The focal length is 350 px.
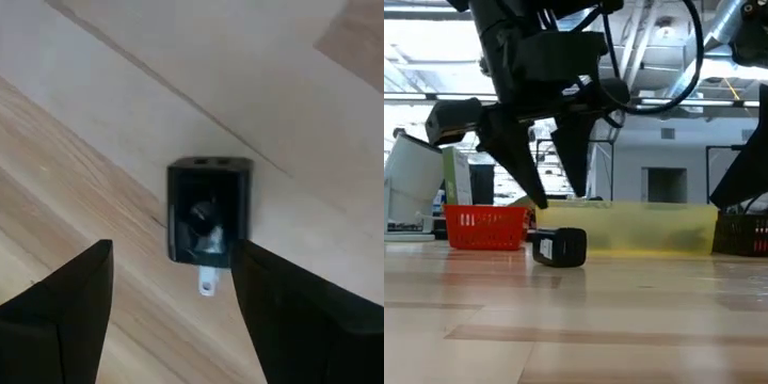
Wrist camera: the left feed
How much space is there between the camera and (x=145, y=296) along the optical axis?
0.590 ft

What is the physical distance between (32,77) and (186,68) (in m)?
0.079

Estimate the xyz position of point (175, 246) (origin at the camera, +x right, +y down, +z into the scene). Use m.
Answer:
(-0.007, 0.021, 0.135)

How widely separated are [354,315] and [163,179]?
110 millimetres

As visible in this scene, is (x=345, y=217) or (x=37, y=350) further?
(x=345, y=217)

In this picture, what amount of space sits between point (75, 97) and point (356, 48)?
12.0cm

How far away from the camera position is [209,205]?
128 mm

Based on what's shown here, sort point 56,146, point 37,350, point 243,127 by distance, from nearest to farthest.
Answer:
1. point 37,350
2. point 243,127
3. point 56,146

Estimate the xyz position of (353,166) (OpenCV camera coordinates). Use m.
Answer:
(0.063, -0.010, 0.145)

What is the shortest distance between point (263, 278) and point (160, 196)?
8.8 cm

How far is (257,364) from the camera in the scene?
175 mm

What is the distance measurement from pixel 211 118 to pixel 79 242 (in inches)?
3.76

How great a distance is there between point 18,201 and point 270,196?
134mm

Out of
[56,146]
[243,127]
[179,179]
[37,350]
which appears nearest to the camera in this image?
[37,350]

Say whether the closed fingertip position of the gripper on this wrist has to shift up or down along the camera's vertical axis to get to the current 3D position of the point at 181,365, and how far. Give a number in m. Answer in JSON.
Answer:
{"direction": "down", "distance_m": 0.073}

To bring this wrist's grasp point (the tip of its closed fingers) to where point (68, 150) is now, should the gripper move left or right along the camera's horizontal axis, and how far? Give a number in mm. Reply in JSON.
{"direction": "left", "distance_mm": 58}

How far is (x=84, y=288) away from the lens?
0.230 ft

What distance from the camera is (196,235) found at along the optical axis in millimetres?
131

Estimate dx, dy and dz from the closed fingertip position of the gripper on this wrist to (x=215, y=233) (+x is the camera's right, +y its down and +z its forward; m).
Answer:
(0.013, -0.005, 0.020)

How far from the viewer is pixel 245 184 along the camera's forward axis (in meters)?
0.126

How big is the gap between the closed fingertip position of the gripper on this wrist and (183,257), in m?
0.025

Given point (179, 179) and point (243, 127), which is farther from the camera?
point (243, 127)

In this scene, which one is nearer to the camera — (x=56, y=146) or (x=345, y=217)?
(x=345, y=217)

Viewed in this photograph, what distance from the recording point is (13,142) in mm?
176

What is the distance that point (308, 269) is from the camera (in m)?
0.159

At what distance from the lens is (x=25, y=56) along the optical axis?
0.163m

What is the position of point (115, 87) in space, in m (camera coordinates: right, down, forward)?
(-0.036, -0.049, 0.157)
